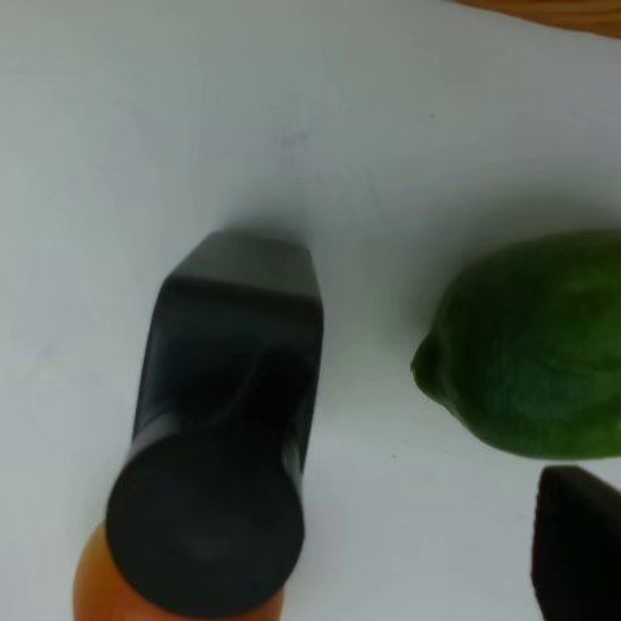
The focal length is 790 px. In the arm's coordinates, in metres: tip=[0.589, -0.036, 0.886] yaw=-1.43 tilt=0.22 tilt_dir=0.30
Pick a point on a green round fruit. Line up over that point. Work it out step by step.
Green round fruit: at (532, 352)
Where the gripper would land: (250, 503)
Error right in the picture ≈ 0.072 m
Error up in the picture ≈ 0.006 m
Picture right, in the arm's axes = (cos(yaw), sin(yaw)) = (cos(-1.43), sin(-1.43)) = (0.140, -0.990)
Picture up, in the arm's axes = (-sin(yaw), cos(yaw)) = (0.990, 0.140)
Move = error right × picture right + error up × picture up = 0.072 × (0.140, -0.990) + 0.006 × (0.990, 0.140) = (0.016, -0.070) m
Goal = tip + move = (0.589, -0.036) + (0.016, -0.070) = (0.605, -0.106) m
Length of the move = √(0.016² + (-0.070)²) = 0.072 m
Lined up to begin with (within 0.02 m)? 0.072 ≥ 0.02, so no
